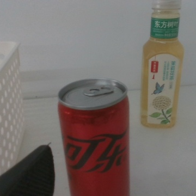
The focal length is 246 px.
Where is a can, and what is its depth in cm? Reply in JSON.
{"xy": [94, 135], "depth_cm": 17.4}
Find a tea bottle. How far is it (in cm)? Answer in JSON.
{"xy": [163, 68], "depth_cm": 34.8}
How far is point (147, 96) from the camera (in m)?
0.375
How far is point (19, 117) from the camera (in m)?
0.366
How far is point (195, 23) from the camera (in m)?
0.510
